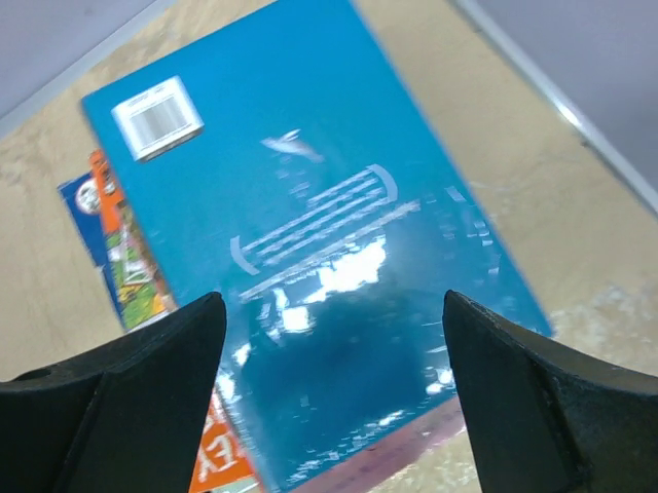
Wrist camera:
**Q: lateral offset of the teal book at pixel column 308, row 205 from the end effector's fingertips. Measure in cm.**
left: 1.2 cm

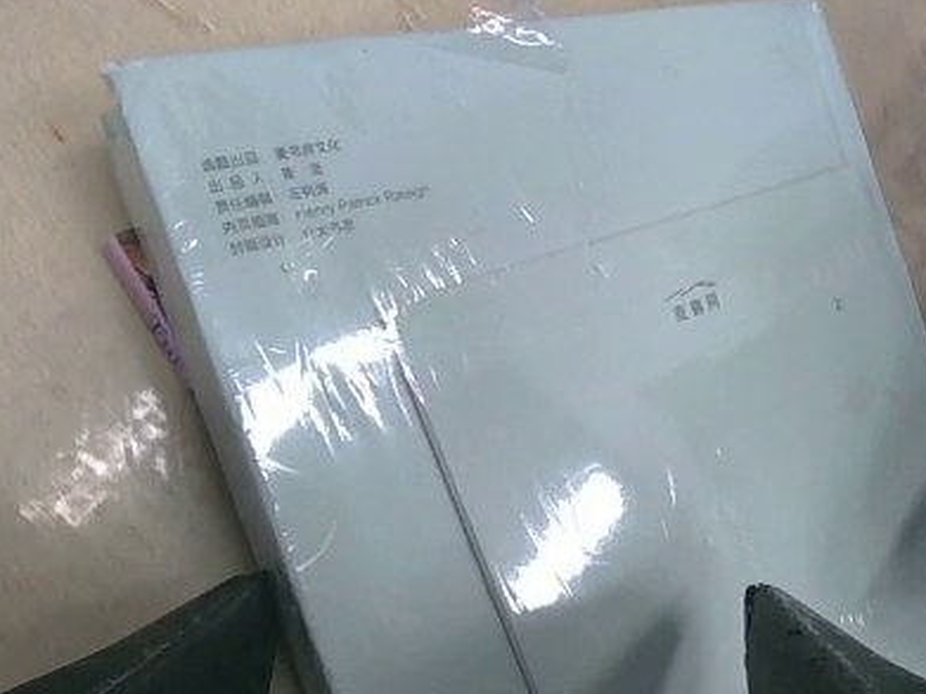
**Q: lateral offset of the pale grey-green shrink-wrapped book at pixel column 569, row 354 from the end effector's fingertips. Measure in cm.**
right: 1.0 cm

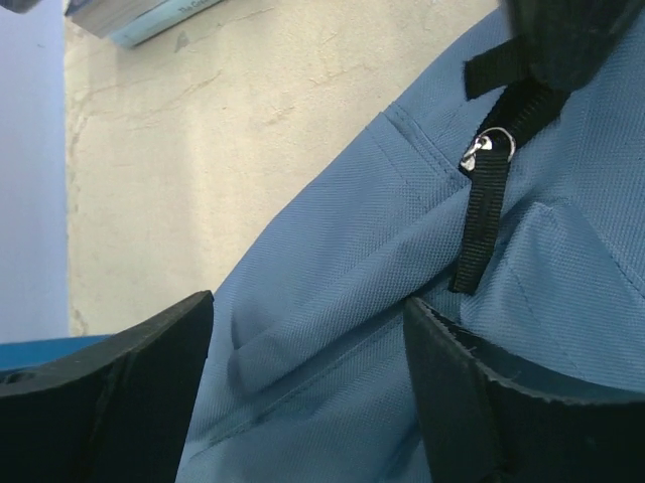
**Q: lateral offset of the black webbing strap at pixel column 487, row 216 from the end effector's fingertips.
Options: left: 5.5 cm | right: 5.5 cm**
right: 5.5 cm

